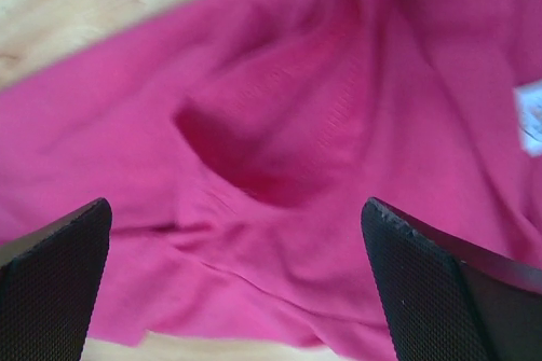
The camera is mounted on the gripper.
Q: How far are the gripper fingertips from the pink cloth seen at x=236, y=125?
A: roughly 7.4 centimetres
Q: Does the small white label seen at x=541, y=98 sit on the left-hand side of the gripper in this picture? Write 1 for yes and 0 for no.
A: 0
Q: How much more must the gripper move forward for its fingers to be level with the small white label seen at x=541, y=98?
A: roughly 4.4 centimetres
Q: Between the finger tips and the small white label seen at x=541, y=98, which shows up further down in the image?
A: the finger tips
